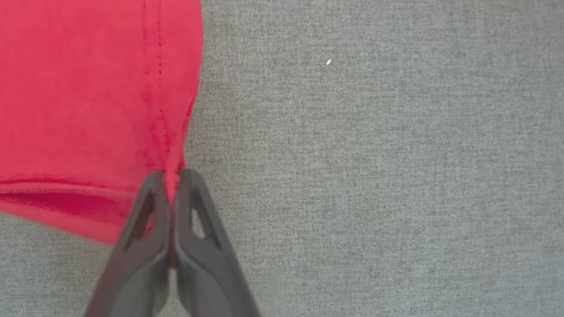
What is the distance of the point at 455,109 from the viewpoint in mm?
204

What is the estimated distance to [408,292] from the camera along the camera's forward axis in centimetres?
19.8

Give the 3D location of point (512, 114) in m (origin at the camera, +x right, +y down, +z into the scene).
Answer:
(0.098, -0.019, 0.212)

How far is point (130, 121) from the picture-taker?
0.521ft

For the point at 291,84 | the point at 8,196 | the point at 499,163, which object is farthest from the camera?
the point at 499,163

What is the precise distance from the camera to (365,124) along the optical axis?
19.2 centimetres

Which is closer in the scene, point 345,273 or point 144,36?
point 144,36

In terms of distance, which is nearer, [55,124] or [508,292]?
[55,124]

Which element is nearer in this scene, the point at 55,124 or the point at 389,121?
the point at 55,124

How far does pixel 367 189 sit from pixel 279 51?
0.07 metres

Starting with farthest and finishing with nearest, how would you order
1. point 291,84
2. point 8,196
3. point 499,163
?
1. point 499,163
2. point 291,84
3. point 8,196

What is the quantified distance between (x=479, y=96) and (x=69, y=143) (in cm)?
17.3

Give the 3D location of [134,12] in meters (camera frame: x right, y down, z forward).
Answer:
(-0.056, -0.057, 0.161)

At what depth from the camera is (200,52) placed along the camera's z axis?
16.7cm

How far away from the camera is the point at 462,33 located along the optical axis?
20.8 centimetres

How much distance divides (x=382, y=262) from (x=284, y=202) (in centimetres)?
5.0

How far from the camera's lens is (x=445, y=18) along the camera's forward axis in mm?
206

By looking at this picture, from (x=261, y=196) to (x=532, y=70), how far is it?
0.13 m

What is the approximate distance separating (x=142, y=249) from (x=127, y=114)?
9.5cm

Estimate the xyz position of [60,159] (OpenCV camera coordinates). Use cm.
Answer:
(-8.2, 0.0, 15.0)

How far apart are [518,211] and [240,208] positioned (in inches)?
4.82

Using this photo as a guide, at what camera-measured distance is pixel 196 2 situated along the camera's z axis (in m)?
0.17

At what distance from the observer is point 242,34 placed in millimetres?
180
